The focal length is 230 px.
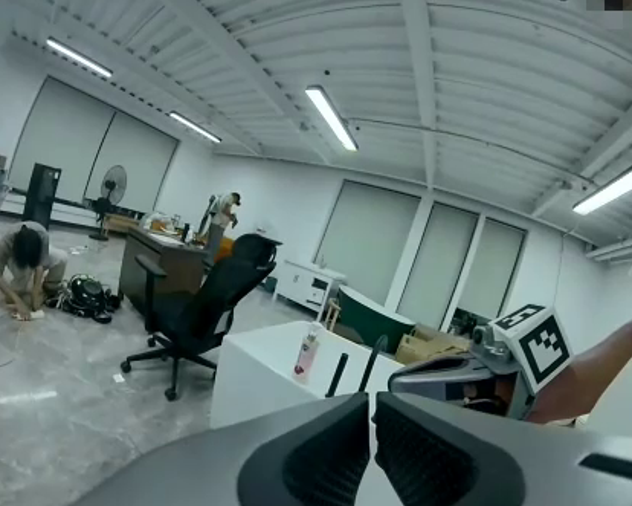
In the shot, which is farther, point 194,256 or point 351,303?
point 351,303

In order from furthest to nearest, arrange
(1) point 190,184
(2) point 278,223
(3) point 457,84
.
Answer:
(1) point 190,184
(2) point 278,223
(3) point 457,84

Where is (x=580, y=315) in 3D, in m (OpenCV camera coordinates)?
(3.971, 0.834, 1.985)

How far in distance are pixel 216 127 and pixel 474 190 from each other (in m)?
5.08

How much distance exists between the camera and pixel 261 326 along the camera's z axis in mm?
2751

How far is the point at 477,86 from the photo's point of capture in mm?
1487

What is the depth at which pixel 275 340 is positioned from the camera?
3.861 feet

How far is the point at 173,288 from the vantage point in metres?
1.82

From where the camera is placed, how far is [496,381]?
0.497ft

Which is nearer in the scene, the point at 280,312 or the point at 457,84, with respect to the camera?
the point at 457,84

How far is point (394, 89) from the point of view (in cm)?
205.5

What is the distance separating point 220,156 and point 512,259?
22.457ft

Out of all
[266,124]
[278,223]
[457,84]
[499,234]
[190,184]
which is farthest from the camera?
[190,184]

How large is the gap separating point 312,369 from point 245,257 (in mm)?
642

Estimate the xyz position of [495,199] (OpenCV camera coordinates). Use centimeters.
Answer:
(265.5, -91.6, 283.4)

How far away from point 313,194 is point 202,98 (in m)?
2.63

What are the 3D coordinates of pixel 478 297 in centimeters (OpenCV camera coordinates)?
(250.4, 64.7, 295.6)

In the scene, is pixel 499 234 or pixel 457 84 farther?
pixel 499 234

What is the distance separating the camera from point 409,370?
0.21 meters

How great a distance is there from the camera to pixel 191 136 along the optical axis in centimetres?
535.0

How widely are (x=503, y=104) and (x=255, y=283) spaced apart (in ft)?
8.20

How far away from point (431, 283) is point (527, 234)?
177.5cm

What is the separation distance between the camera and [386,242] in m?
3.81
